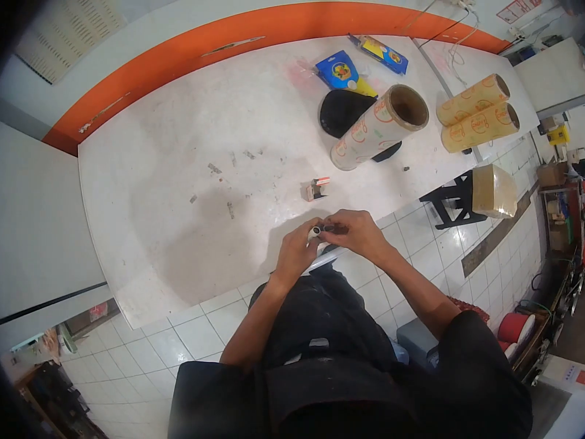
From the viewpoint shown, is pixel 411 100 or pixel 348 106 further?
pixel 348 106

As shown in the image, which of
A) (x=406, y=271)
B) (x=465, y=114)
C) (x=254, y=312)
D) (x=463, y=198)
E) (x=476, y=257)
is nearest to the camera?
(x=406, y=271)

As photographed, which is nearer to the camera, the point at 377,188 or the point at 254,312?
the point at 254,312

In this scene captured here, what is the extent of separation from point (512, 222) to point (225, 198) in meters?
2.744

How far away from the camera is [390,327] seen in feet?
4.860

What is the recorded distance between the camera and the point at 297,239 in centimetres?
42.9

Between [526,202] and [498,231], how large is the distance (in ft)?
2.728

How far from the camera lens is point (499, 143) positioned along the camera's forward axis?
1511mm

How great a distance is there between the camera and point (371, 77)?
623 millimetres

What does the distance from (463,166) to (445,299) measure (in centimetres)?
62.1

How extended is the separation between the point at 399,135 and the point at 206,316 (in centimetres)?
148.2

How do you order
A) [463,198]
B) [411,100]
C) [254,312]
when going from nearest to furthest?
[411,100] → [254,312] → [463,198]

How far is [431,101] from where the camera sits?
0.654m

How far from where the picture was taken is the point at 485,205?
900 mm

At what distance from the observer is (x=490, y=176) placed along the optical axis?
0.873 m

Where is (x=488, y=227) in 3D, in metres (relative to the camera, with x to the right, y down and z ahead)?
(1.838, 0.081, 1.514)

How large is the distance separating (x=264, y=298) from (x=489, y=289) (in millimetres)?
2346

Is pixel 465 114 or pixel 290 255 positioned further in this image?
pixel 465 114

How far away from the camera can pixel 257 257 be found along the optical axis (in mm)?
573

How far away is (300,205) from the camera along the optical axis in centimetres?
58.7

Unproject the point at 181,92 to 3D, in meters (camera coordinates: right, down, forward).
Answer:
(-0.343, -0.376, 0.538)

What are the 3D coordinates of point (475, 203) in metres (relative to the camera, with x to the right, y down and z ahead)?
(1.063, -0.094, 0.986)

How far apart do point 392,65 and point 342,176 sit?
0.492 meters
